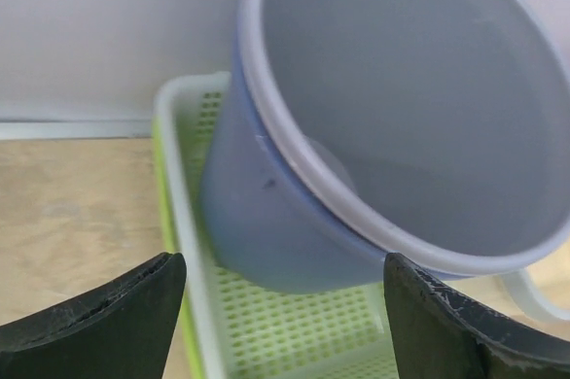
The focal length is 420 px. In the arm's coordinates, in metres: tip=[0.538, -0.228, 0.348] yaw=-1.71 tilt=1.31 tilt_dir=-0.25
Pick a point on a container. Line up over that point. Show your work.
Container: at (403, 144)
Going straight down, the gripper lands at: (172, 342)
Gap right in the picture ≈ 0.173 m
Gap up in the picture ≈ 0.173 m
Picture right, in the arm's axes = (cos(yaw), sin(yaw)) = (cos(-1.71), sin(-1.71)) = (-0.139, -0.990)
Picture up, in the arm's axes = (-sin(yaw), cos(yaw)) = (0.990, -0.139)
Move = gap right × picture right + gap up × picture up = 0.173 × (-0.139, -0.990) + 0.173 × (0.990, -0.139) = (0.147, -0.195) m
New position = tip + move = (0.538, -0.228) + (0.147, -0.195) = (0.685, -0.423) m
Length of the move = √(0.147² + (-0.195)²) = 0.244 m
Already lined up (within 0.02 m)? 0.244 ≥ 0.02, so no
